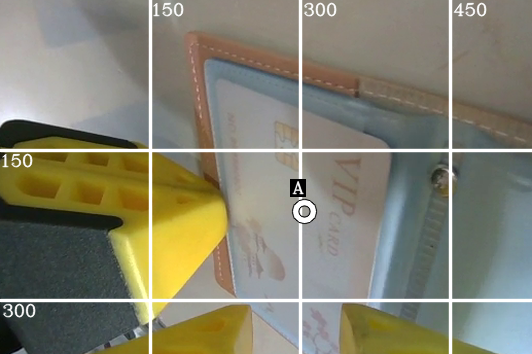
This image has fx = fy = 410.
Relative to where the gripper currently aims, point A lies 0.002 m to the right and 0.018 m up.
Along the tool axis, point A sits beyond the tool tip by 0.021 m.
